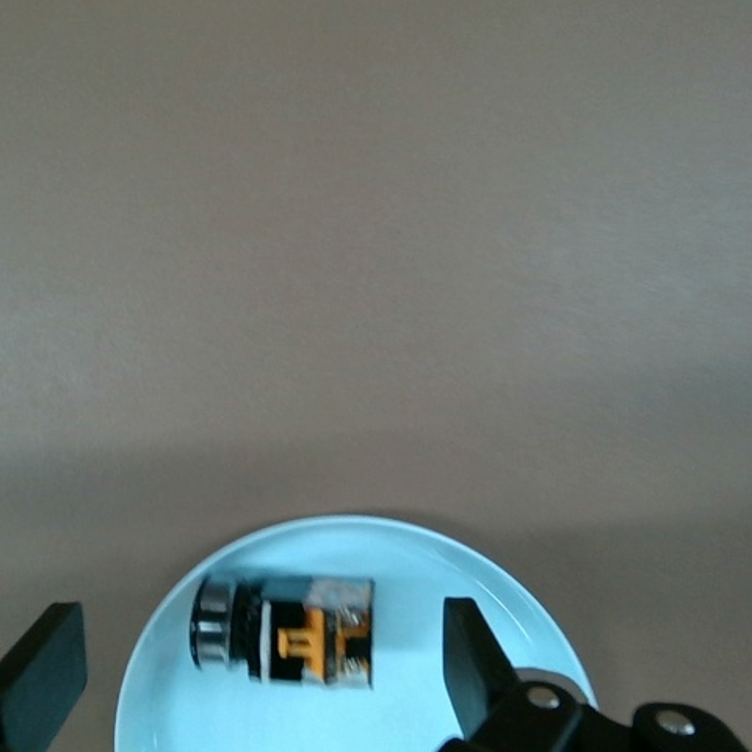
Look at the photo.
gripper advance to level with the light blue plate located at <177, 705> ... 2.9 inches.
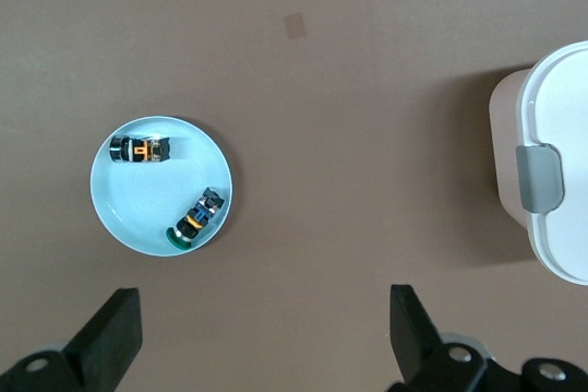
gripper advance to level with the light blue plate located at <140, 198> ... 15.4 inches.
